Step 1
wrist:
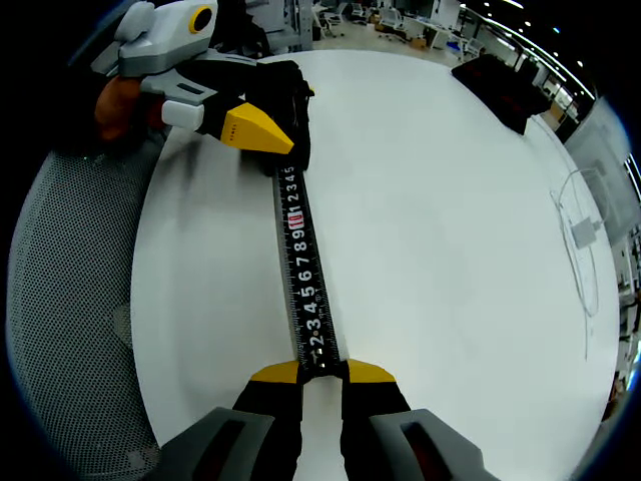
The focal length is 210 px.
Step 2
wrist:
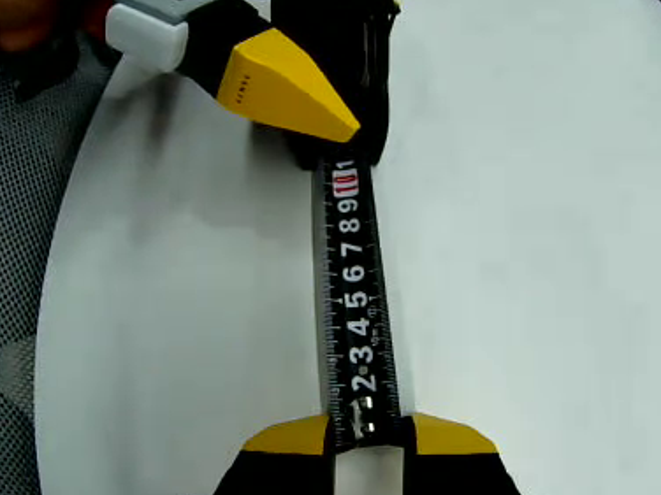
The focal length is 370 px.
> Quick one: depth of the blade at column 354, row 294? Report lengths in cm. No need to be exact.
12
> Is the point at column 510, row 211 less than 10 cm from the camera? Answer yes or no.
no
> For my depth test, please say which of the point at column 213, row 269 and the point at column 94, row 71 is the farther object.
point at column 94, row 71
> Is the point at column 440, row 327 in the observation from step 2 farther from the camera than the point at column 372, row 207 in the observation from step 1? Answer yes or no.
no
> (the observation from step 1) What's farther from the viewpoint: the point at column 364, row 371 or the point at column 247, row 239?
point at column 247, row 239
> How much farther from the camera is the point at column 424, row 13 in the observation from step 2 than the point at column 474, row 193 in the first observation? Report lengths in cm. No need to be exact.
4
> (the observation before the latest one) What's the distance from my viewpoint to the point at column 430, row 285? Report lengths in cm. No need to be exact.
14
